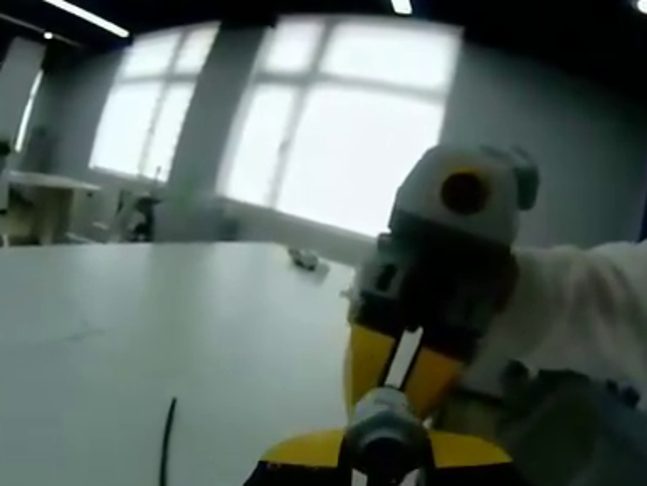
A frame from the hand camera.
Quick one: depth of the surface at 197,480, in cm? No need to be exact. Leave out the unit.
30
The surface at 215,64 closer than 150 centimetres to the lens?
Nope.
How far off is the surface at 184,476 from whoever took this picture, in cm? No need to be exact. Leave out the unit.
30
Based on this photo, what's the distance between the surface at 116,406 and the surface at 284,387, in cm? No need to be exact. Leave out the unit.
28
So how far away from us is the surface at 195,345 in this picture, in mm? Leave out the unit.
618
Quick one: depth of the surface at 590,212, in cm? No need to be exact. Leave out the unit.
195
